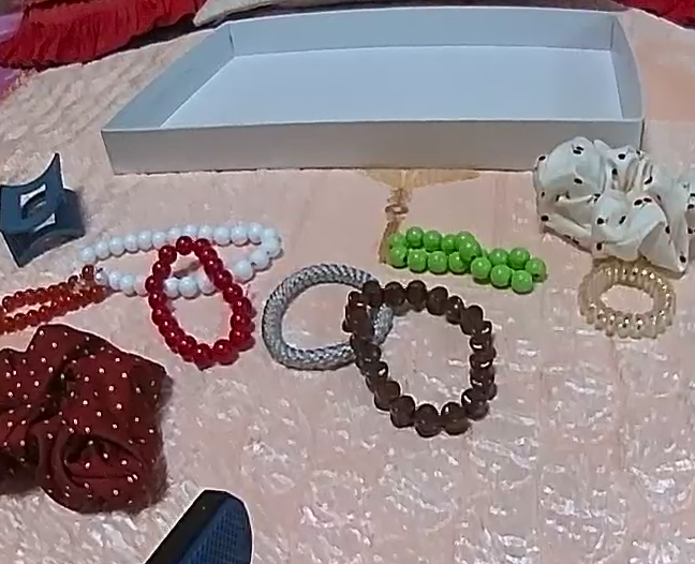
What's the range from the camera to pixel (92, 154)? Report lengths in metres.
0.461 m.

which one closer to camera, pixel (485, 202) or pixel (589, 54)?
Pixel (485, 202).

How far away does pixel (328, 151) sit from the point where this was shot? Report lengths in metres.
0.371 m.

i need the depth for pixel (393, 0)
Report lengths in metres.
0.640 m.

What is the depth value of pixel (405, 209)? Report lengths in metres.
0.335 m.

What's the camera depth reading for pixel (57, 196)? Report lengths in metres.
0.367 m.

